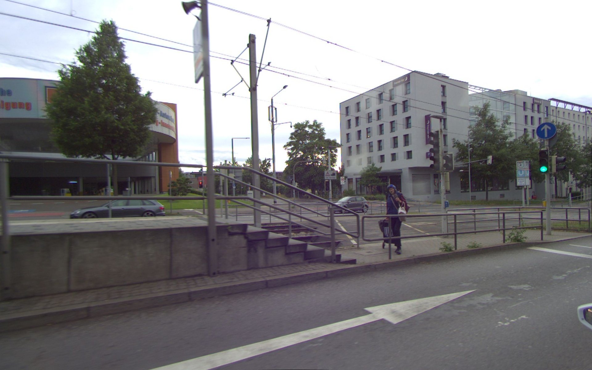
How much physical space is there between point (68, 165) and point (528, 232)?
251 ft

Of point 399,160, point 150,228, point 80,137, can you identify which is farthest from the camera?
point 399,160

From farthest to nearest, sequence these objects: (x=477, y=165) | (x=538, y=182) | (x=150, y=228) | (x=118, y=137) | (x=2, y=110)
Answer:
(x=538, y=182)
(x=477, y=165)
(x=2, y=110)
(x=118, y=137)
(x=150, y=228)

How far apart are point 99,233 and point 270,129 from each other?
2723cm

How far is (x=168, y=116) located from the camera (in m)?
53.1

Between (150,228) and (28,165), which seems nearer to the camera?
(150,228)

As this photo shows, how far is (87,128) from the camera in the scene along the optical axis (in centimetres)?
2054

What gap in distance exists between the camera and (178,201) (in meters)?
32.9

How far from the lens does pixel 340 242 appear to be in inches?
348

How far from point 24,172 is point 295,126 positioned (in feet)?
175

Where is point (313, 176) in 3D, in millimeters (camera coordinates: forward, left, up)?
(53410, -2619, 1777)

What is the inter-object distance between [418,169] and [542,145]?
30.9 m

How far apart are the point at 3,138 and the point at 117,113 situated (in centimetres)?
5010

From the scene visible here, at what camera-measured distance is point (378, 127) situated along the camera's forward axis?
192 feet

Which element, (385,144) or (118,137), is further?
(385,144)

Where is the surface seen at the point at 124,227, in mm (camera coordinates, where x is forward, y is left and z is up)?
(4180, 2400, -531)

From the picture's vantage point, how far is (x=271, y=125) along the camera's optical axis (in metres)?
30.7

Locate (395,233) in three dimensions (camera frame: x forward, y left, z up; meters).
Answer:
(7.75, -2.48, -1.13)

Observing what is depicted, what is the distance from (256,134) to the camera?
36.9 feet

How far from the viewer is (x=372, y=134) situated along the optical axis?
59782mm

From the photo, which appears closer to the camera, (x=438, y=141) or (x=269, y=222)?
(x=438, y=141)

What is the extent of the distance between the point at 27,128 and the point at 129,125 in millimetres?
38367

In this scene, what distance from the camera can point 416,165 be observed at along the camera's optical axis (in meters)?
54.0
